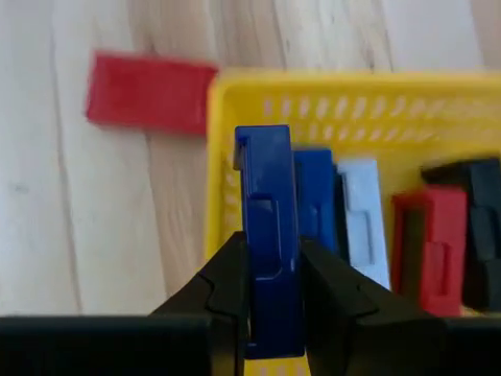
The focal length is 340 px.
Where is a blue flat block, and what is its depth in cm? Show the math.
Location: (264, 179)
Edges: (246, 242), (299, 239)
Apparent span = √((299 - 246)² + (242 - 239)²) = 53 px
Actual span ≈ 1.4 cm
Distance = focal length · actual span / apparent span = 340 · 1.4 / 53 = 9.0 cm
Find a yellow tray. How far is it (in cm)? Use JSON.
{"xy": [490, 89], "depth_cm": 11.3}
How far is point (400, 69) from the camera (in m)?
0.171
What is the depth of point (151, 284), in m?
0.169
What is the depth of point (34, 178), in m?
0.177
